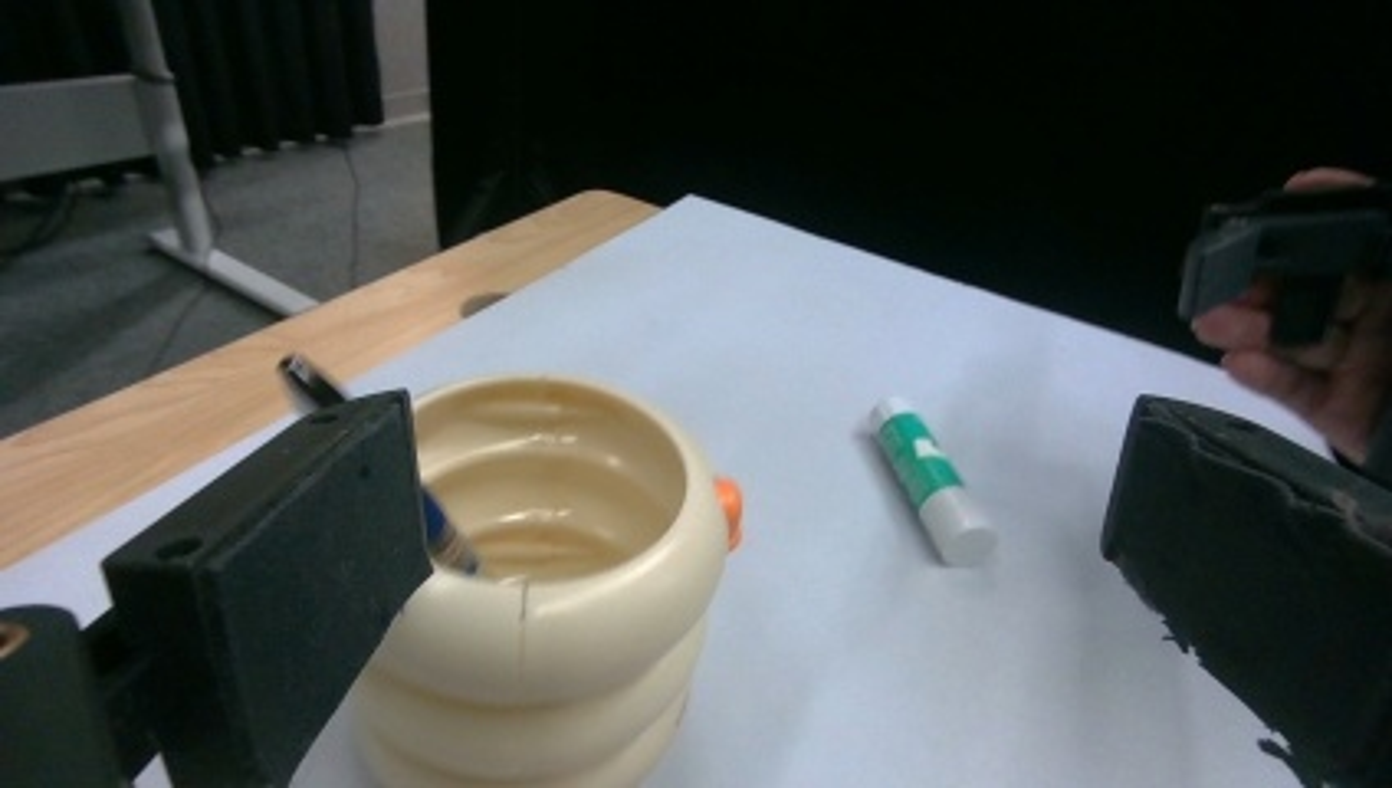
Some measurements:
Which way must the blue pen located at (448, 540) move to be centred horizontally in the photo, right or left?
right

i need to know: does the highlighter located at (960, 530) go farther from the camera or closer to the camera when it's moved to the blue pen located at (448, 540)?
closer

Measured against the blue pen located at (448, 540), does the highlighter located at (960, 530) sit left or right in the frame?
right

